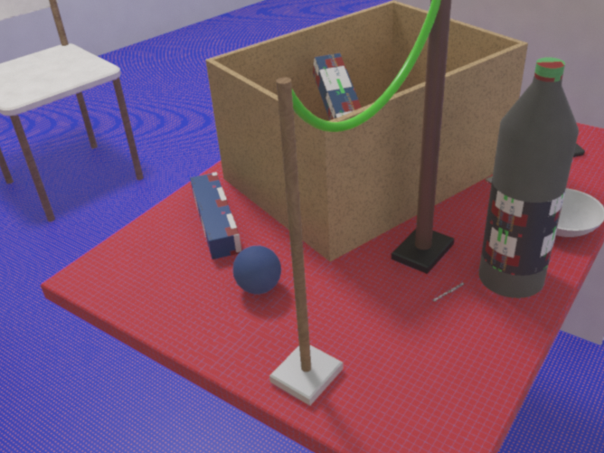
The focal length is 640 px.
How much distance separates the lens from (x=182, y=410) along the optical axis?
1.645 m

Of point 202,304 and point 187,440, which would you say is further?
point 187,440

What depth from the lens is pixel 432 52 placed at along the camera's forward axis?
74.5cm

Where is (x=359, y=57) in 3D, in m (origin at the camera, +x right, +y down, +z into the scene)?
(0.106, -0.313, 1.182)

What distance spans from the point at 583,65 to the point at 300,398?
104.3 cm

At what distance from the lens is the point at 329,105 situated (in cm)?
102.5

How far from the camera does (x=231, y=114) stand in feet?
3.281

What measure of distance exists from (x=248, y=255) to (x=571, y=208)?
1.680 ft

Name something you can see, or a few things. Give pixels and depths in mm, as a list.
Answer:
- box (215,216): 976 mm
- bottle (528,185): 746 mm
- ball (257,269): 842 mm

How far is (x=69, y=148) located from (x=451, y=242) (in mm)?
2268

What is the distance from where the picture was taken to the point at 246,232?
1.000 meters

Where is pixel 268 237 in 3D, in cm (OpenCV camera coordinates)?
(-5.2, 1.7, 98.7)

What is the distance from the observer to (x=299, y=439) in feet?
2.350

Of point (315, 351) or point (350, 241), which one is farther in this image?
point (350, 241)

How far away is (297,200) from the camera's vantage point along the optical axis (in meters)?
0.606

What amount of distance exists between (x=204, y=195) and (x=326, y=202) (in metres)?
0.244

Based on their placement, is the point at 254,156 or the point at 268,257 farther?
the point at 254,156

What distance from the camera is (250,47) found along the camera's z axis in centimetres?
103.0
